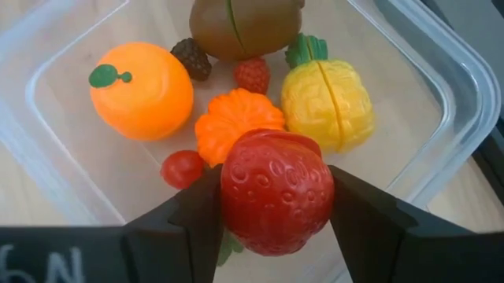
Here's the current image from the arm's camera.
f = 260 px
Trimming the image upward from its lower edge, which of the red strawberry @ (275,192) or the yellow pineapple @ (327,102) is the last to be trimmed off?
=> the yellow pineapple
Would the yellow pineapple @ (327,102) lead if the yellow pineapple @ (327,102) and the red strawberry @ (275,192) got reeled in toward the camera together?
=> no
